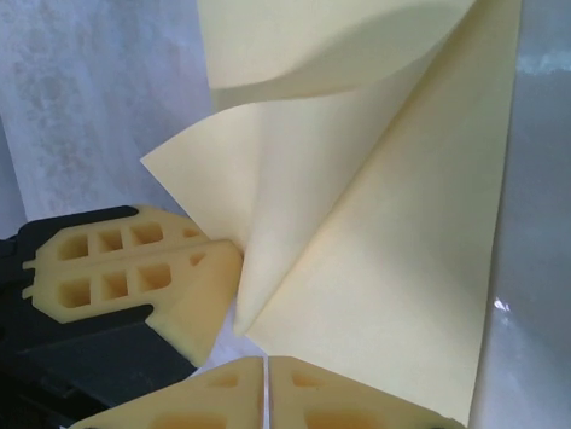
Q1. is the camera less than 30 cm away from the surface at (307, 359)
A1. Yes

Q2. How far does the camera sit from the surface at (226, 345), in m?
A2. 0.197

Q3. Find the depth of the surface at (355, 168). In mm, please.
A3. 112

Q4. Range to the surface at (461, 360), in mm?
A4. 104

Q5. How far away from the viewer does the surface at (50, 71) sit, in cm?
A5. 30.6

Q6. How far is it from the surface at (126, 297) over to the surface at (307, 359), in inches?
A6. 2.3

